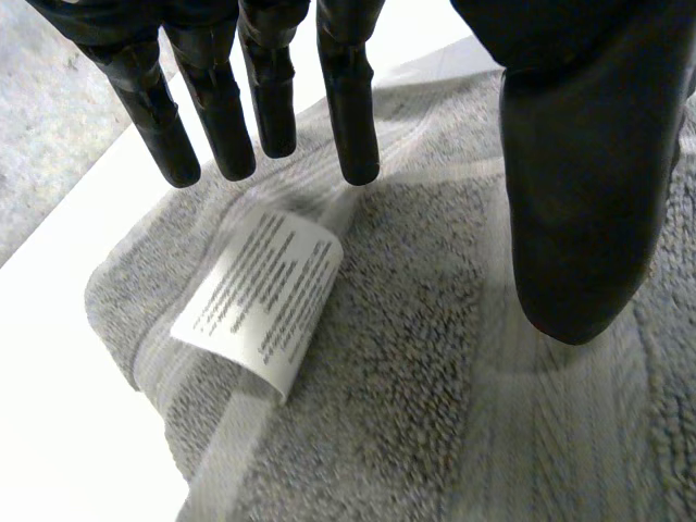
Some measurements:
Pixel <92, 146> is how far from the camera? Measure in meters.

0.619 m.

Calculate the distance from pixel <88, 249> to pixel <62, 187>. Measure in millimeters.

I'd say 220 mm.

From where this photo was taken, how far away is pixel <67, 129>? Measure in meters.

Estimated at 0.592 m.

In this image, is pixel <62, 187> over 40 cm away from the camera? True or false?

true

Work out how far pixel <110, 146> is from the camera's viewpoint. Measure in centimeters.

Roughly 63.8 cm.

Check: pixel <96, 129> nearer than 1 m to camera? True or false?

true

